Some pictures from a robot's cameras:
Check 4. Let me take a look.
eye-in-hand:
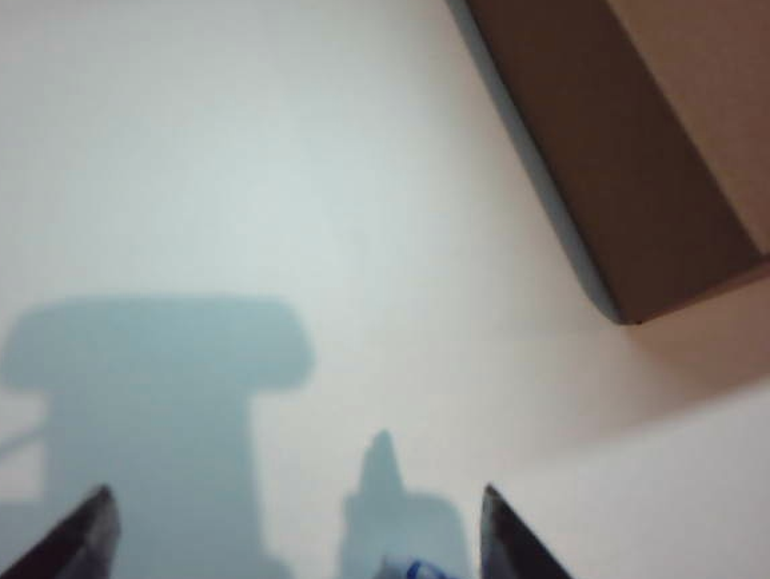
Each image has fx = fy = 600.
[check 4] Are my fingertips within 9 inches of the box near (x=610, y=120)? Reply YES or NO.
YES

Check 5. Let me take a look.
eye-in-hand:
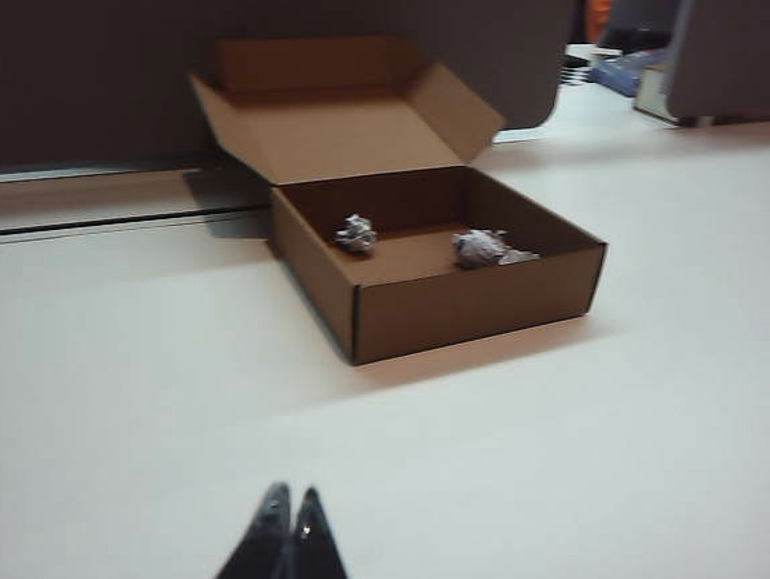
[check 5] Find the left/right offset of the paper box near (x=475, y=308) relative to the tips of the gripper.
3.6 inches to the right

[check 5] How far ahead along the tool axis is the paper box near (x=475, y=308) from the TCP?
11.7 inches

